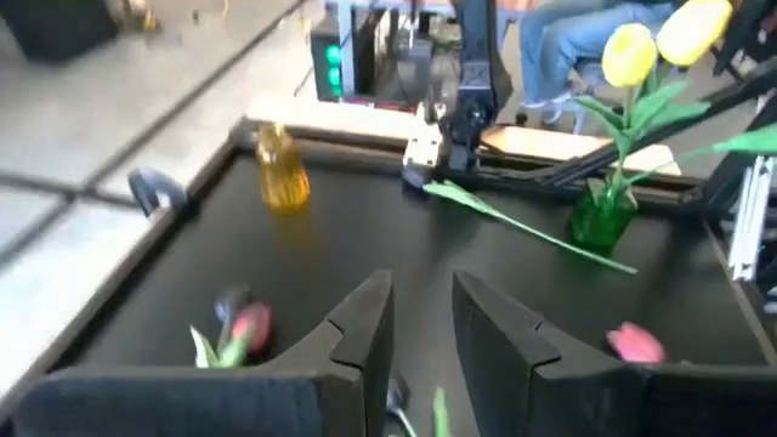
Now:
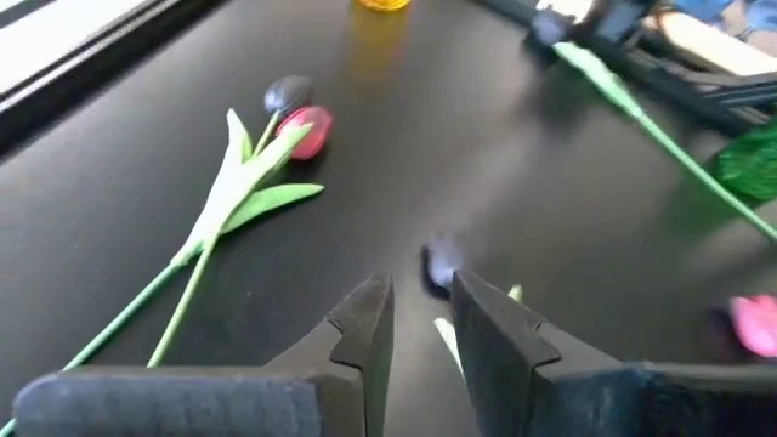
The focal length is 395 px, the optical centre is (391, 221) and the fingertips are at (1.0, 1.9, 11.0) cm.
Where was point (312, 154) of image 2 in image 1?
[263, 344]
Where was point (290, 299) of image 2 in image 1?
out of view
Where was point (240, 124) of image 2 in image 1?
[201, 334]
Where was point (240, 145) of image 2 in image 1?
[205, 352]
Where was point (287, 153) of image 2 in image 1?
[242, 350]
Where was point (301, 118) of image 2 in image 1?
[245, 318]
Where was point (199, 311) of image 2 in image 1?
out of view
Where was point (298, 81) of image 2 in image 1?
[239, 293]
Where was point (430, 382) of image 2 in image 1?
out of view
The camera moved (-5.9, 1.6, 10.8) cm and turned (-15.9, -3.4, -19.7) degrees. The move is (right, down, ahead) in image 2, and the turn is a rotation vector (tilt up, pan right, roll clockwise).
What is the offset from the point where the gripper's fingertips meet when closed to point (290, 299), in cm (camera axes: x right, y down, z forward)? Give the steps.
Match in image 1: out of view, so can't triangulate
Depth: about 27.1 cm
Right of the camera = (x - centre x) * depth / focal length = (290 - 391) * 27.1 / 395 = -6.9 cm
Down from the camera = (y - centre y) * depth / focal length = (299 - 221) * 27.1 / 395 = 5.4 cm
From the fingertips = (right, down, depth) - fingertips = (-6.9, 5.4, 27.1) - (1.0, 1.9, 11.0) = (-7.9, 3.5, 16.1) cm
If I closed now, would that point be between the fingertips? no
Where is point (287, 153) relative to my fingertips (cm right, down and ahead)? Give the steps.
Match in image 1: (242, 350)
Lens distortion: small
With the camera's turn undone = (242, 350) rotated by (15.9, 3.4, 19.7) degrees = (258, 187)
Shift in y = 187 - 153 = 34 px
Pixels from centre = 187 - 221 = -34 px
Depth = (focal length * move down - pixels from centre * move ahead) / shift = (395 * 1.6 - (-34) * 10.8) / 34 = (632 - (-367.2)) / 34 = 999.2 / 34 = 29.4 cm
Right of the camera = (x - centre x) * depth / focal length = (287 - 391) * 29.4 / 395 = -7.7 cm
Down from the camera = (y - centre y) * depth / focal length = (153 - 221) * 29.4 / 395 = -5.1 cm
From the fingertips = (right, down, depth) - fingertips = (-7.7, -5.1, 29.4) - (1.0, 1.9, 11.0) = (-8.7, -7.0, 18.4) cm
If I closed now, would that point be between the fingertips? no
